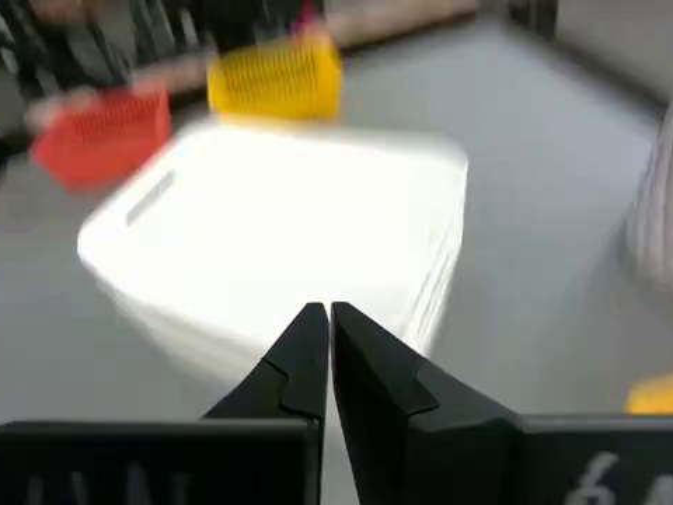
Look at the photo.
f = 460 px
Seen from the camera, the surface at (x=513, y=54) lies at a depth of 22.7 in.
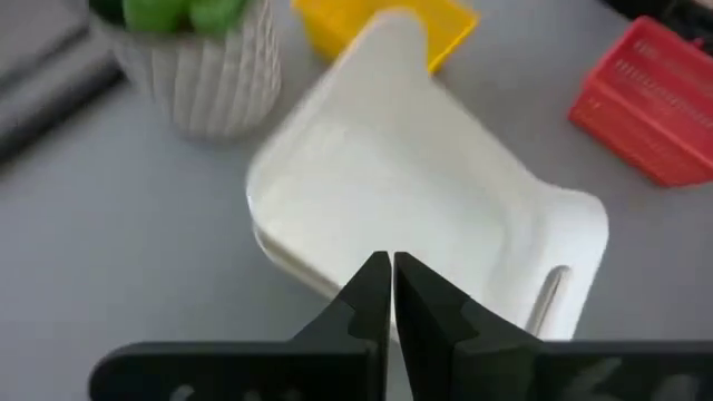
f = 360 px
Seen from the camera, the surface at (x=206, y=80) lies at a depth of 10.7 in.
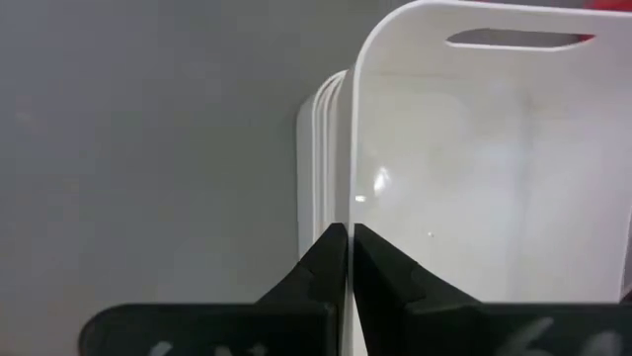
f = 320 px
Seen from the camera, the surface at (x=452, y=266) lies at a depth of 7.7 in.
